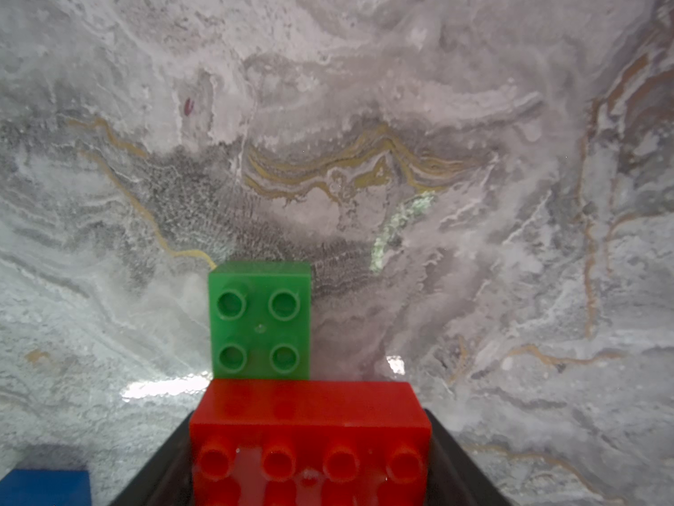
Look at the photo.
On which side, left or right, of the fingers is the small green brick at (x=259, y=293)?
Left

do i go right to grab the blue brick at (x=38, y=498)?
No

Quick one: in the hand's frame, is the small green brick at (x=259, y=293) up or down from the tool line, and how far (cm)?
Up: 3.8 centimetres

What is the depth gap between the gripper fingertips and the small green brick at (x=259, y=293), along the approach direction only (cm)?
About 1.4 centimetres

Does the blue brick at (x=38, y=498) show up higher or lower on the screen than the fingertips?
Lower

